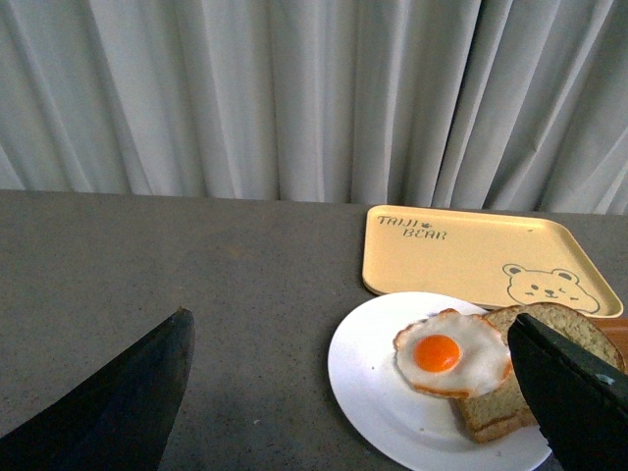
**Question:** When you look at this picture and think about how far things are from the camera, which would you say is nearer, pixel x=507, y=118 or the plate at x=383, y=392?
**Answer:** plate at x=383, y=392

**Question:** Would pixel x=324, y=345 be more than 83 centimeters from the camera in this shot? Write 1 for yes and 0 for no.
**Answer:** 0

